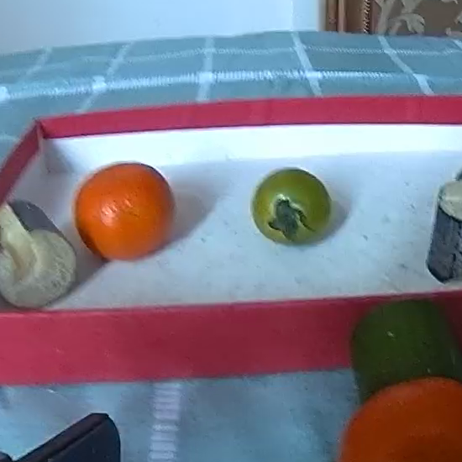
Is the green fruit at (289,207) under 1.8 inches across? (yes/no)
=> yes
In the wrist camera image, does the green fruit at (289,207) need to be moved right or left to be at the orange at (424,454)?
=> right
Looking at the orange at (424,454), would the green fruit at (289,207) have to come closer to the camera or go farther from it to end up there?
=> closer
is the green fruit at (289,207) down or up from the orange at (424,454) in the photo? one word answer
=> up
